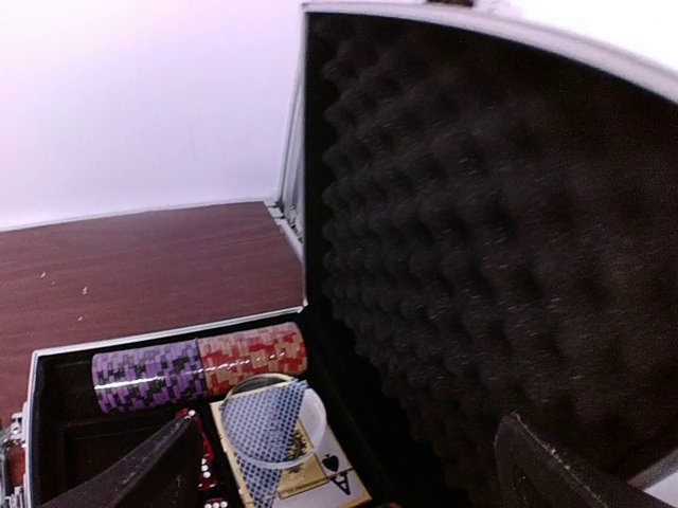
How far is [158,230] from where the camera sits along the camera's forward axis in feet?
1.198

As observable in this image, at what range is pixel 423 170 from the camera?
0.126m

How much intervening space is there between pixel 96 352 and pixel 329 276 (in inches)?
6.67

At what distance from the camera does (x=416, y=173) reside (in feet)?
0.424

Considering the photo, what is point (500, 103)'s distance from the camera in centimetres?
8.5

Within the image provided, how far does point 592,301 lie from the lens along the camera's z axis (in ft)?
0.246

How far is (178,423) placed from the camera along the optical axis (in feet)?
0.283

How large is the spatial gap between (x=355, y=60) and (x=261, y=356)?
17.5 cm

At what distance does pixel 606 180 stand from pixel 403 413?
0.166 metres

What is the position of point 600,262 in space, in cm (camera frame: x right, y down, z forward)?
(6.1, 0.3, 7.1)

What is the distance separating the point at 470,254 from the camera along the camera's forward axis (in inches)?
4.54

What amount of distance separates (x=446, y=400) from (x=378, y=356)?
2.20 inches

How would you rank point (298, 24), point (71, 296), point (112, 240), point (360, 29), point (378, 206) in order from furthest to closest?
point (298, 24)
point (112, 240)
point (71, 296)
point (378, 206)
point (360, 29)

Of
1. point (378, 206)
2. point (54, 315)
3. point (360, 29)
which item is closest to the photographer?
point (360, 29)

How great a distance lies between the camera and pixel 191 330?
0.227 meters

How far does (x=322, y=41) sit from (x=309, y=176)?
0.077 meters

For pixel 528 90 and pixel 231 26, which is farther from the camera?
pixel 231 26

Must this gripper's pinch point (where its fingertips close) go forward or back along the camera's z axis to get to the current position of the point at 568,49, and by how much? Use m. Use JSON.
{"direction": "back", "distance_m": 0.040}

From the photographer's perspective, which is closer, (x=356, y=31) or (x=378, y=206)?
(x=356, y=31)

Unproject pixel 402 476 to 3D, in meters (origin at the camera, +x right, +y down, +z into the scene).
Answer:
(0.031, 0.121, 0.166)

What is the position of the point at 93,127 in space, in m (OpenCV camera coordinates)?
(-0.286, -0.142, 0.325)

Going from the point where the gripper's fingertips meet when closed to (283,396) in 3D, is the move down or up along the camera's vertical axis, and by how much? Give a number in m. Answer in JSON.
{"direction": "down", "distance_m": 0.033}

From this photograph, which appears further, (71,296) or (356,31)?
(71,296)

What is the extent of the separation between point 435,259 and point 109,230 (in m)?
0.369

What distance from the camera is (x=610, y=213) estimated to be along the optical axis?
0.067 m

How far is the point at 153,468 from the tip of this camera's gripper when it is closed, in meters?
0.054

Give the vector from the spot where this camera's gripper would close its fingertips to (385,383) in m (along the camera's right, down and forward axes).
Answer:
(0.022, 0.022, 0.106)
